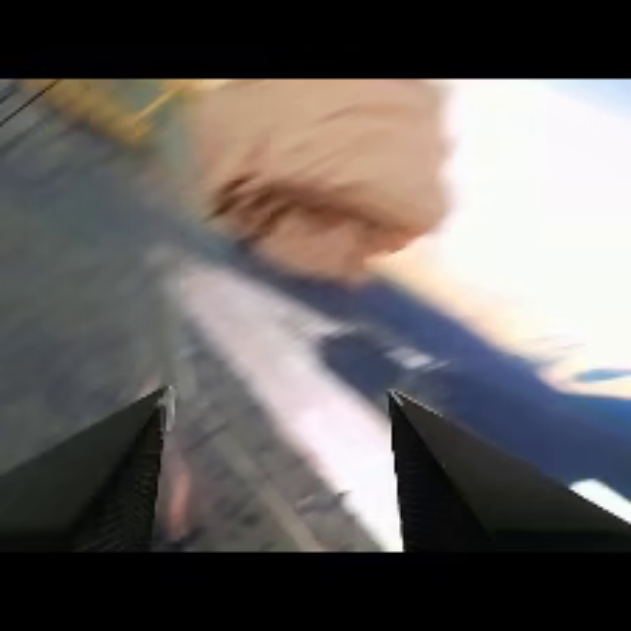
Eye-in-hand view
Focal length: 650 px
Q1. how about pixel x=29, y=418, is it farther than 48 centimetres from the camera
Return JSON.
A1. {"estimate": true}

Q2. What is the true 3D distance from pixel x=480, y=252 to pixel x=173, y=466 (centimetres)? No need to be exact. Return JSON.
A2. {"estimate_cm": 32}

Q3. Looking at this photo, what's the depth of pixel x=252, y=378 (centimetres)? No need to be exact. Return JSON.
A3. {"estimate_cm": 60}

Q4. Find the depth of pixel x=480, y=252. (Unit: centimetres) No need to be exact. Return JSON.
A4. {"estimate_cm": 55}

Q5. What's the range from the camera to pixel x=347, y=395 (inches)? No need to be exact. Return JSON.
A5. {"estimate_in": 22}

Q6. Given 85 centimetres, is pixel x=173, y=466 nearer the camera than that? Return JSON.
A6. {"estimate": true}

